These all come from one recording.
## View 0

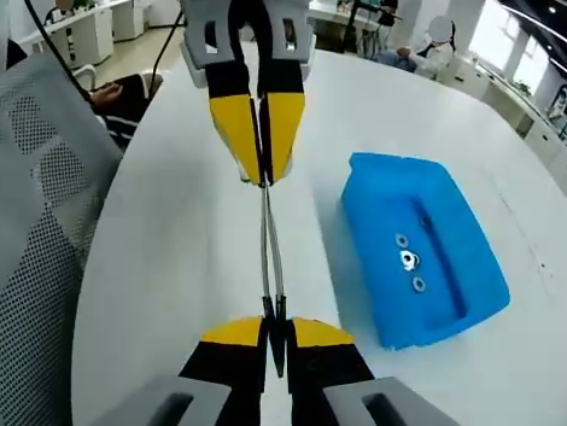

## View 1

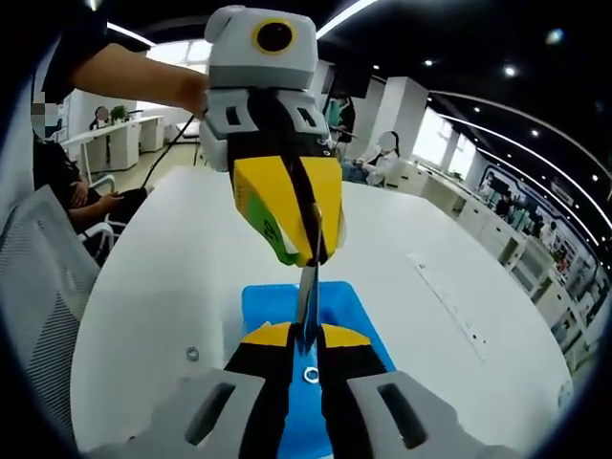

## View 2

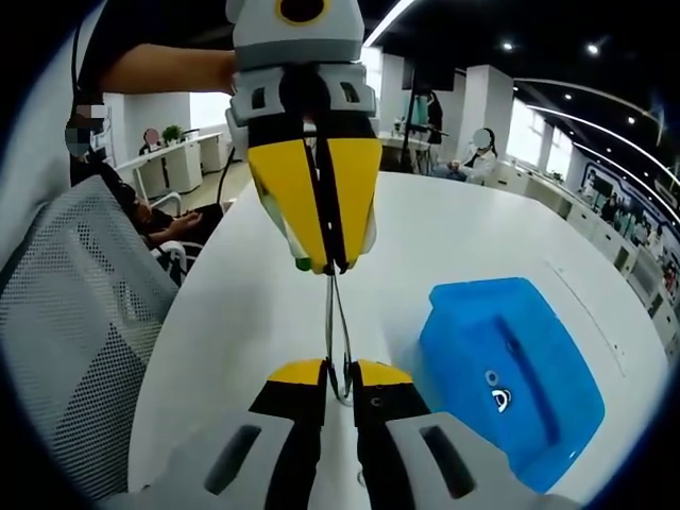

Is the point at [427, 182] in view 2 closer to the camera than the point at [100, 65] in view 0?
yes

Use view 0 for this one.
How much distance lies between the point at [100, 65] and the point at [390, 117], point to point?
126.9 inches

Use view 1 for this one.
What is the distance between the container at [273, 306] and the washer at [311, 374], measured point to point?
3.4 inches

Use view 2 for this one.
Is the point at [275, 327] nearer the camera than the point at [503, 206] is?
yes

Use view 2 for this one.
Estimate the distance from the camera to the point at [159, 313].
6.9 inches

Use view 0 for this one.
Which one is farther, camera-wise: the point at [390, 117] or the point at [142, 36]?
the point at [142, 36]

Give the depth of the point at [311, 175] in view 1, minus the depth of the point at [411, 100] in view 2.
-50.3 inches

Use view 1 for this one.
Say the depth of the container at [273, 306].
8.2 inches

